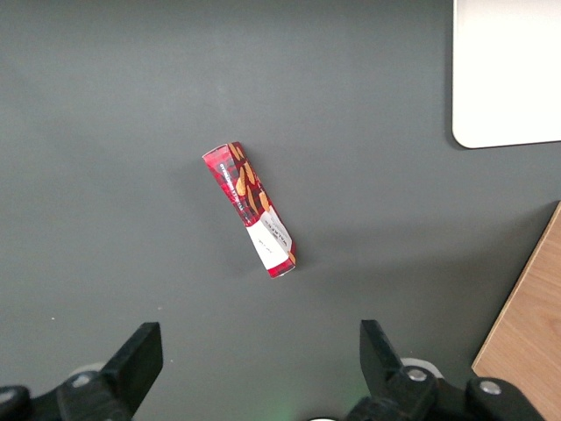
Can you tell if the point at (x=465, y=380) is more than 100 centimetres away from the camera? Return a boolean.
False

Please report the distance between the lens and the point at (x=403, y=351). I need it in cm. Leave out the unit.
65.1

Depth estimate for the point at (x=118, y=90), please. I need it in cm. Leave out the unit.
55.4

